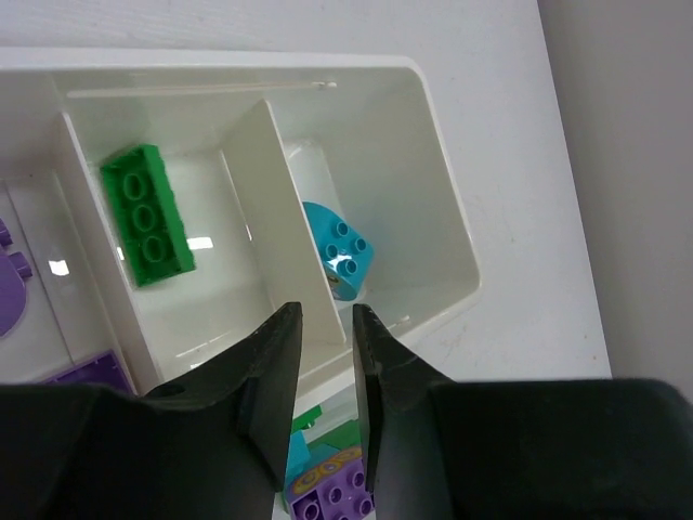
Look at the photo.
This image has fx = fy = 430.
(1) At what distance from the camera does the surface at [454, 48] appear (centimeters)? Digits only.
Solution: 42.7
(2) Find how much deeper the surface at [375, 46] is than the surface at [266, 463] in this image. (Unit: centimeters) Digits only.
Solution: 26.6
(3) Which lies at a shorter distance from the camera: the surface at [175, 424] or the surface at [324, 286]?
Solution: surface at [175, 424]
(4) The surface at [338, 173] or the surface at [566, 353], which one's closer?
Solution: surface at [338, 173]
